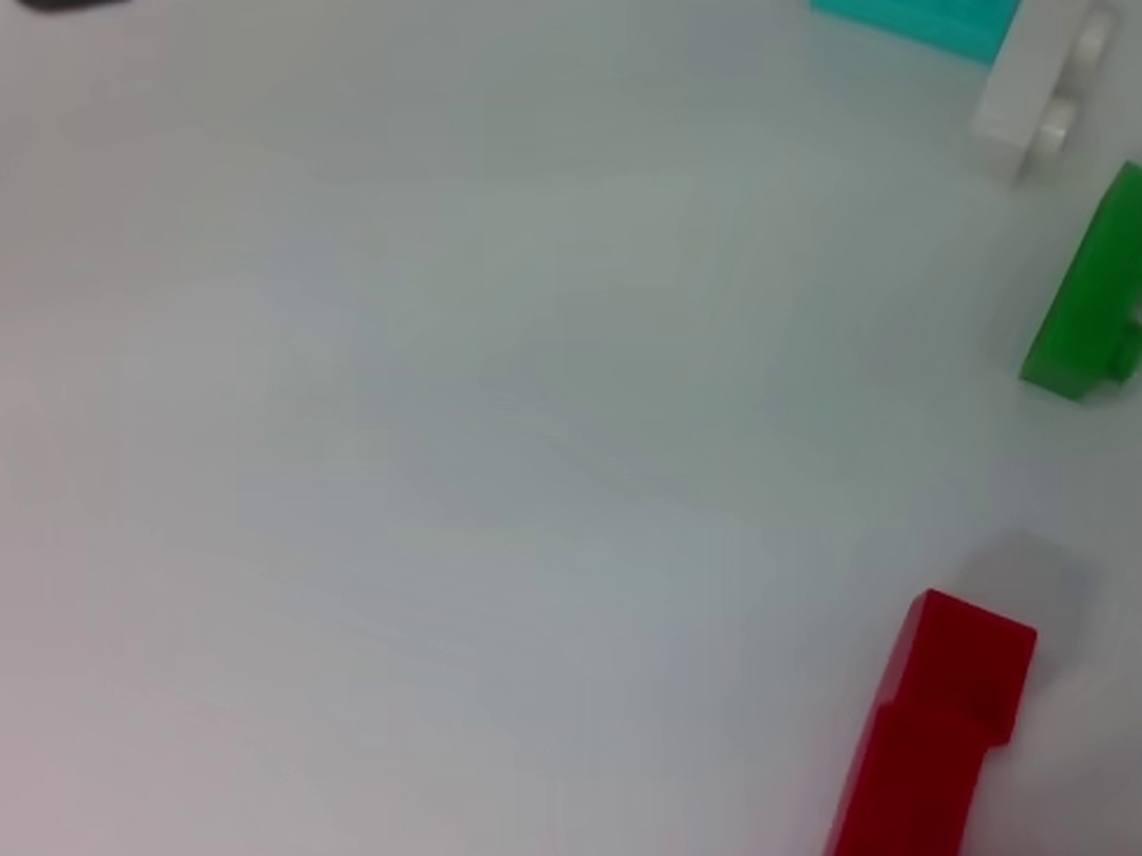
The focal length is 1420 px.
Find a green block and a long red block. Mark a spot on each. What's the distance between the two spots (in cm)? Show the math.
Green block: at (1105, 284), depth ≈ 20.4 cm
Long red block: at (925, 749), depth ≈ 18.8 cm
Difference across the image ≈ 6.8 cm
Depth difference = 20.4 - 18.8 = 1.6 cm
Distance = √(difference across the image² + depth difference²) = √(6.8² + 1.6²) = 7.0 cm
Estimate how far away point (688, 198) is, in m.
0.23
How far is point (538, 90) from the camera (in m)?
0.23
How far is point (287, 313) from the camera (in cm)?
22.4
